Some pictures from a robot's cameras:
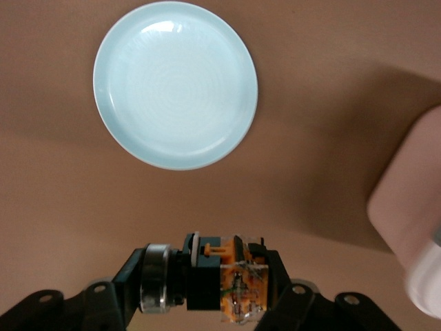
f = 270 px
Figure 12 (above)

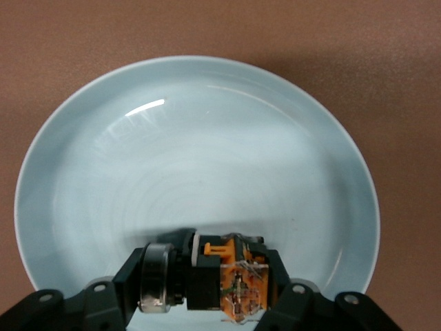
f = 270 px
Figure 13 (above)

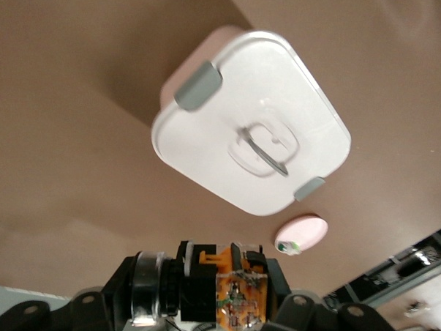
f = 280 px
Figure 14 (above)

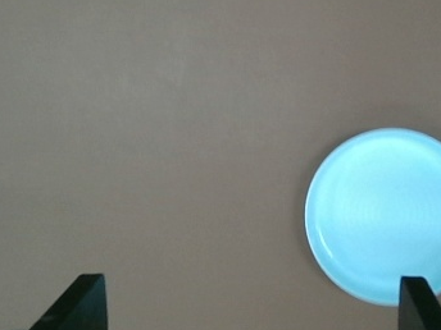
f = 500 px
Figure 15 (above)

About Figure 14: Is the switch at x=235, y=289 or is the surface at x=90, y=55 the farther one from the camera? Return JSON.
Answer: {"estimate": "surface at x=90, y=55"}
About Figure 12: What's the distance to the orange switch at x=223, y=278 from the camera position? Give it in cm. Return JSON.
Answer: {"estimate_cm": 12.9}
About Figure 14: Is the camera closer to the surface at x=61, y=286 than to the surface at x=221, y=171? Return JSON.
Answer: {"estimate": false}
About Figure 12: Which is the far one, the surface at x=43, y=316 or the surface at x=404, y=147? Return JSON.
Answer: {"estimate": "surface at x=404, y=147"}
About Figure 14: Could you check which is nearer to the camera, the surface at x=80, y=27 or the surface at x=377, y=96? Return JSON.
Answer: {"estimate": "surface at x=80, y=27"}
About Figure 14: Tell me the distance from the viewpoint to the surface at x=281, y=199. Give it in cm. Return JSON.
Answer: {"estimate_cm": 55.7}
